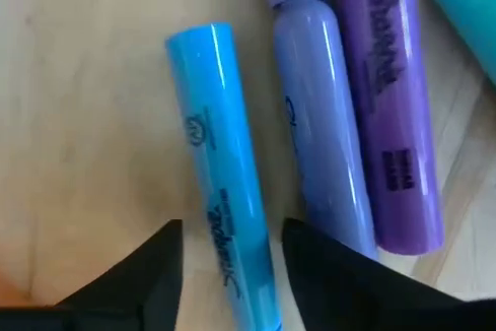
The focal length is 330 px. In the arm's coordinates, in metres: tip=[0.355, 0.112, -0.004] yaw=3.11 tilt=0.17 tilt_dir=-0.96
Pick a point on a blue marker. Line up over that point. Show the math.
Blue marker: at (226, 223)
Spot straight below the gripper: (240, 237)
Gap right in the image ~ -0.004 m
Gap up in the image ~ 0.010 m
Image right, in the arm's axes = (cos(yaw), sin(yaw)) = (cos(3.11), sin(3.11)) = (-1.000, 0.032)
Image up, in the arm's axes = (-sin(yaw), cos(yaw)) = (-0.032, -1.000)
Move = gap right * image right + gap up * image up = -0.004 * (-1.000, 0.032) + 0.010 * (-0.032, -1.000) = (0.004, -0.010) m
Goal = tip + move = (0.355, 0.112) + (0.004, -0.010) = (0.359, 0.102) m
Length of the move = sqrt(0.004**2 + (-0.010)**2) = 0.011 m
Lined up before the move (within 0.02 m)? 0.011 < 0.02, so yes
